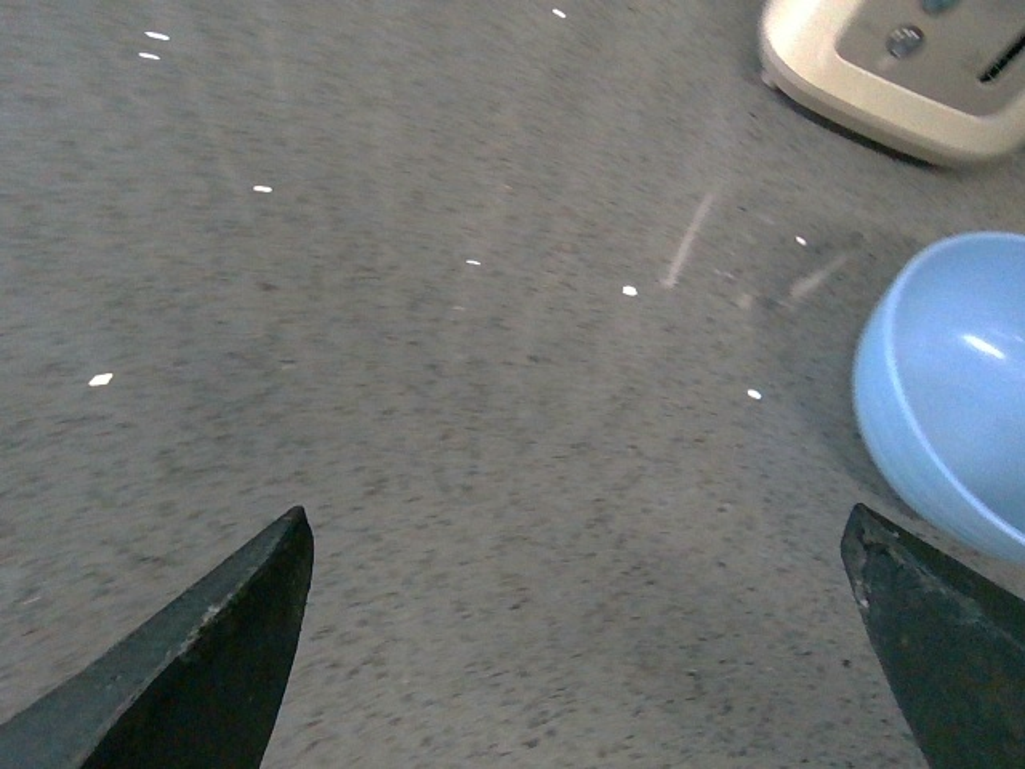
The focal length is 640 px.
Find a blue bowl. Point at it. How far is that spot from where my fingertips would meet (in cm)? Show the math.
Where the fingertips would meet: at (568, 528), depth ~ 10.2 cm
Blue bowl: at (940, 348), depth ~ 29.4 cm
Forward = object depth - fingertip depth = 29.4 - 10.2 = 19.2 cm
Right of the fingertips ~ 19.0 cm
Down from the fingertips ~ -4.2 cm
Total distance = sqrt(forward**2 + right**2 + down**2) = sqrt(19.2**2 + 19.0**2 + (-4.2)**2) = 27.3 cm
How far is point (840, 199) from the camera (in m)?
0.34
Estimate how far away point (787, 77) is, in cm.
33.8
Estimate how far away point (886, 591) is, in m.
0.09
